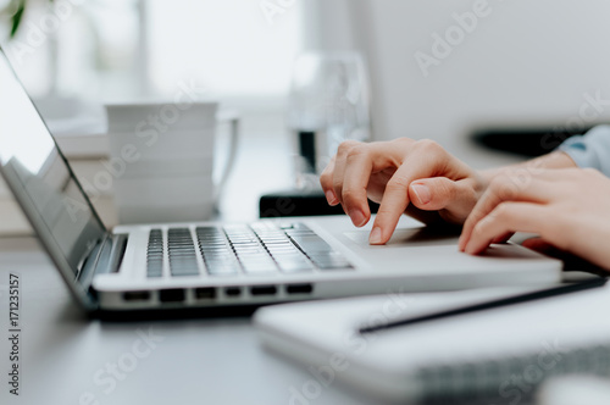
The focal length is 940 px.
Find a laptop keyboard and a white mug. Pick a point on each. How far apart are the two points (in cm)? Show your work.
Laptop keyboard: pixel (242, 250), depth ≈ 57.0 cm
White mug: pixel (166, 160), depth ≈ 74.0 cm
Difference in the image plane ≈ 9.4 cm
Depth difference = 74.0 − 57.0 = 17.0 cm
Total distance = √(difference in the image plane² + depth difference²) = √(9.4² + 17.0²) = 19.4 cm
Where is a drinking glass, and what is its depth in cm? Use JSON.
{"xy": [326, 109], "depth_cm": 83.5}
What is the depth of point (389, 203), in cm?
59.2
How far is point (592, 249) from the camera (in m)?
0.548
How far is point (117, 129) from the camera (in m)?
0.729
